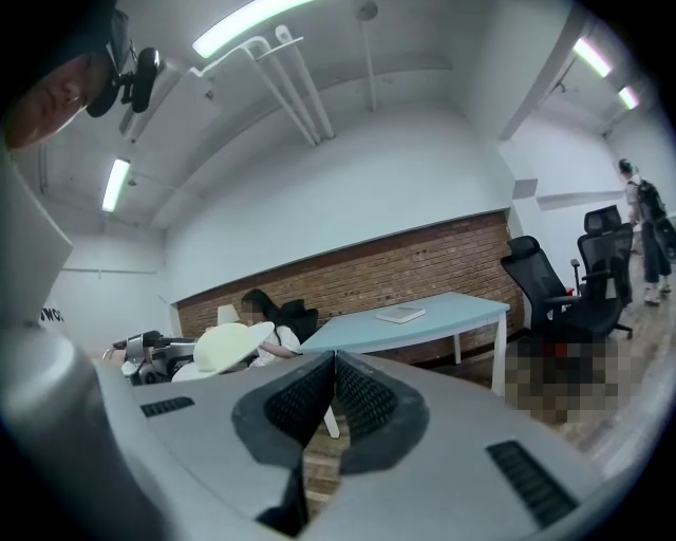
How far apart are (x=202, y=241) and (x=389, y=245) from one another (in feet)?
8.83

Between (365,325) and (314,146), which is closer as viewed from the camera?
(365,325)

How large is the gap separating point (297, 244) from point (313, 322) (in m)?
0.80

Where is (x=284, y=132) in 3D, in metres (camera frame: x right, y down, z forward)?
(-0.705, -1.857, 1.683)

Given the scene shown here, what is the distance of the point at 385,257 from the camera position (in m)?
1.54

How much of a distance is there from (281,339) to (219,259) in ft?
5.49

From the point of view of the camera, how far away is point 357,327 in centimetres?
105.5

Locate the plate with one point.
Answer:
[225, 344]

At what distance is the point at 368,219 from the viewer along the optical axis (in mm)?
1451

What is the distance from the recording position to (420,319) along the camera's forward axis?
848 mm

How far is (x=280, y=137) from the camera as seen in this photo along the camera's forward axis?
5.621 ft

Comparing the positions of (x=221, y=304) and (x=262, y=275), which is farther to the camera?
(x=221, y=304)

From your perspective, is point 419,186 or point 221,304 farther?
point 221,304

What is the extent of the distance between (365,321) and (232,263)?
5.834 feet

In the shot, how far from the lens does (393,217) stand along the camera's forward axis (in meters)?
1.39

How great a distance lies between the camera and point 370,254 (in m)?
1.57

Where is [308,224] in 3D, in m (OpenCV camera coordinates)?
(-0.294, -0.482, 1.597)

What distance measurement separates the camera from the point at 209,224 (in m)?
2.01
